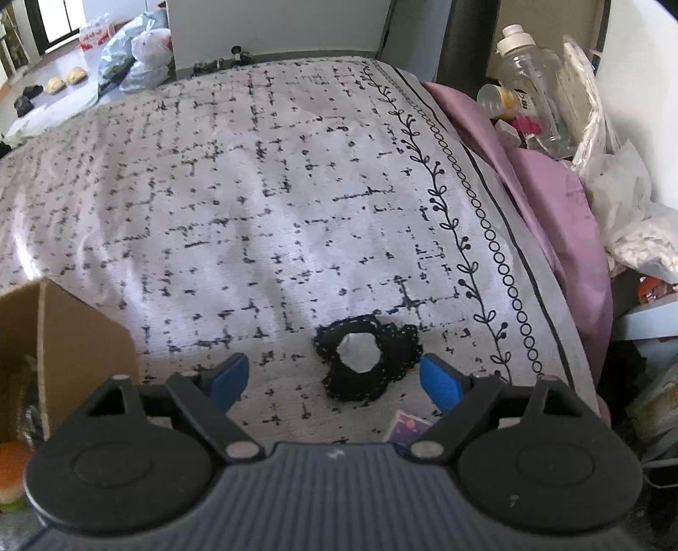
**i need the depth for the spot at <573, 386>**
197 mm.

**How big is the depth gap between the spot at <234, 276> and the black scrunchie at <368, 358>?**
34 mm behind.

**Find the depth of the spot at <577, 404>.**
Estimated at 62 mm.

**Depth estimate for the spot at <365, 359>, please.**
191 mm.

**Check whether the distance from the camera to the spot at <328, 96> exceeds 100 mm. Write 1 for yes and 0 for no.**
1

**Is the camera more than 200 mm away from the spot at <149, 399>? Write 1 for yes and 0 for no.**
0

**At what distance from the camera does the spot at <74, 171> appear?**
It's 248 mm away.

